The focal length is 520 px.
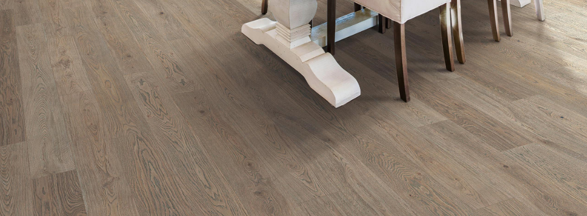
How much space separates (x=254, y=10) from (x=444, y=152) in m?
1.72

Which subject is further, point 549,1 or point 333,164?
point 549,1

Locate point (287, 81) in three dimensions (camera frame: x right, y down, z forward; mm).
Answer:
(-26, -123, 2410)

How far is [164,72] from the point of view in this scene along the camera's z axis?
8.19 ft

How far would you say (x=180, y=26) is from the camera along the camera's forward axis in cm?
300

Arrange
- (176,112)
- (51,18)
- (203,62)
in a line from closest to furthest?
(176,112), (203,62), (51,18)

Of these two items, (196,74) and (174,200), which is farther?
(196,74)

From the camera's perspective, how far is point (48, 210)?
1670mm

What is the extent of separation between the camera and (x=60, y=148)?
1957 millimetres

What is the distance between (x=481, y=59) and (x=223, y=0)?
167 cm

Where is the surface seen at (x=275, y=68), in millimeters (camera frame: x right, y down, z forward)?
(-86, -190, 2518)

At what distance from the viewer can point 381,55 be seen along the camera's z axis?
262cm

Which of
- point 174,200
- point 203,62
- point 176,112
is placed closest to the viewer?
point 174,200

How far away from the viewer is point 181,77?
2451 millimetres

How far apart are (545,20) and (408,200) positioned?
6.12ft

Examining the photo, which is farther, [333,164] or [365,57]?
[365,57]

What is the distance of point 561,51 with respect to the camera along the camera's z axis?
2.59m

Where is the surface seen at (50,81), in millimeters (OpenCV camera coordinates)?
(-1117, -123, 2424)

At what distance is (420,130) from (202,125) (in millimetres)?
863

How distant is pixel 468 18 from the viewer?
3018 millimetres

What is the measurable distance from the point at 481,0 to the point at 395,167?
1.89 meters

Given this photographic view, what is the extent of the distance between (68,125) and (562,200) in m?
1.82

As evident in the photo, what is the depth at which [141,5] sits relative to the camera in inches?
130
